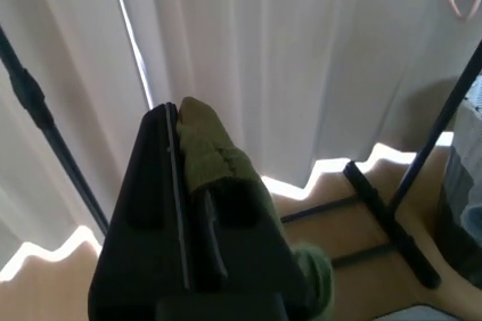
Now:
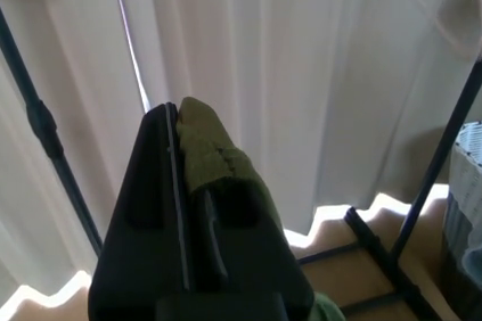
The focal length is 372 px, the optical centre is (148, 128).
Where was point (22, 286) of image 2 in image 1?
[25, 243]
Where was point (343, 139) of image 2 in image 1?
[346, 94]
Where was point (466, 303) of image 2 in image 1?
[459, 252]
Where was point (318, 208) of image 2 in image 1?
[316, 162]
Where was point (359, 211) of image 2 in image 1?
[358, 163]
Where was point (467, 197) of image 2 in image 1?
[471, 152]
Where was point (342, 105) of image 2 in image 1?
[347, 59]
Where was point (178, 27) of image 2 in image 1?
out of view
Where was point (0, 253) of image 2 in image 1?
[1, 215]
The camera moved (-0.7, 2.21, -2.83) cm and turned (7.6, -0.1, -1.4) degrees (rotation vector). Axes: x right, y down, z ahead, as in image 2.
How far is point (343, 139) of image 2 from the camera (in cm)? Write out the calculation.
Match in image 1: (346, 94)
Lens distortion: small
With the camera's turn undone = (346, 94) rotated by (-7.6, 0.1, 1.4) degrees = (347, 148)
Disparity in y = 148 − 139 = 9 px, too small to triangulate
Depth by eye ≈ 95.8 cm
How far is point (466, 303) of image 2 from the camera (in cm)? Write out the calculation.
Match in image 1: (459, 252)
Lens distortion: too large to triangulate
Depth by eye ≈ 89.4 cm
